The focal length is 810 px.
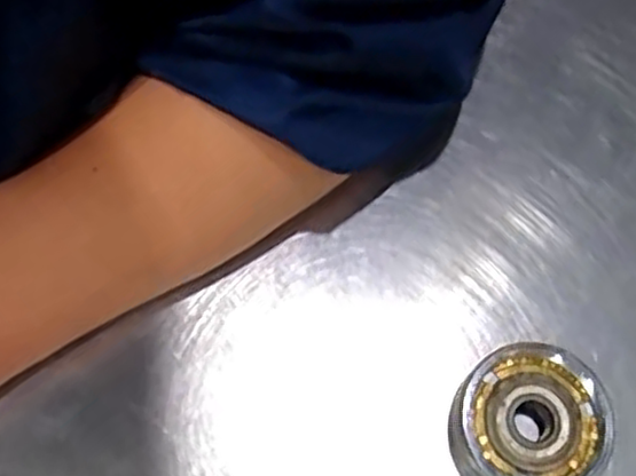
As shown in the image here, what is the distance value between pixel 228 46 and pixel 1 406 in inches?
5.55

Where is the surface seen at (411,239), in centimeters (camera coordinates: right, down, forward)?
(3.5, 0.1, 29.6)

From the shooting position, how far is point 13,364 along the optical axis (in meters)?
0.253

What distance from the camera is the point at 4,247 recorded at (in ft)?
0.818

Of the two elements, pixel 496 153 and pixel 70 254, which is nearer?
pixel 70 254

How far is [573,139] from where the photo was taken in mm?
314

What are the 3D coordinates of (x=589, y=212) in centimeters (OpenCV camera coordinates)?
(10.3, -1.0, 30.3)

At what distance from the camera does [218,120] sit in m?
0.250

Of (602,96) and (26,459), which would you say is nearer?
(26,459)

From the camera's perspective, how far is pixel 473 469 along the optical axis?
0.262 meters

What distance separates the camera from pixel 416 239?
296 mm

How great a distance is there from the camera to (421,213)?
29.9 cm

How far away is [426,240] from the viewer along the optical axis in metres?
0.296

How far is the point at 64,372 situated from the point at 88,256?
52 mm

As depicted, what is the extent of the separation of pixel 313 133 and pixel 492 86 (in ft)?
0.333

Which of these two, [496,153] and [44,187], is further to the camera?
[496,153]

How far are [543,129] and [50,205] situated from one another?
0.610ft

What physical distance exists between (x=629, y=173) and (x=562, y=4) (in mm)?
81

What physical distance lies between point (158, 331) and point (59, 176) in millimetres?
66

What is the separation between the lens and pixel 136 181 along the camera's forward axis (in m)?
0.251

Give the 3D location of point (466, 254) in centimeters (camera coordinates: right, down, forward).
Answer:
(5.5, 0.6, 29.4)
